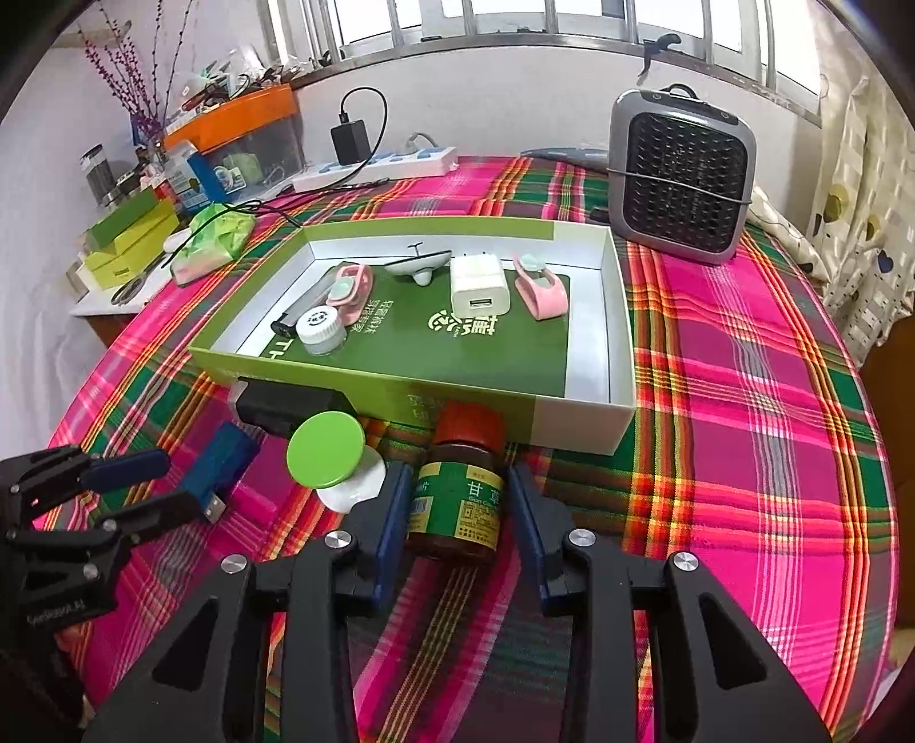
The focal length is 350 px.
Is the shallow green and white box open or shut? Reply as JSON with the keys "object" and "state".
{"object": "green and white box", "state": "open"}

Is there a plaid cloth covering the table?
Yes, there is.

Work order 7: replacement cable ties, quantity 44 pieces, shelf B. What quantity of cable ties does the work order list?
44 pieces

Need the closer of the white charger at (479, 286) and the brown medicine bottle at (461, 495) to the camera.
the brown medicine bottle

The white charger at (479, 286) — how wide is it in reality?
0.032m

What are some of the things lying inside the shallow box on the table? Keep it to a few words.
White USB charger, pink clips, small white-capped container

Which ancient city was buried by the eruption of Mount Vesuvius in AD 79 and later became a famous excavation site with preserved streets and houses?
The city was Pompeii.

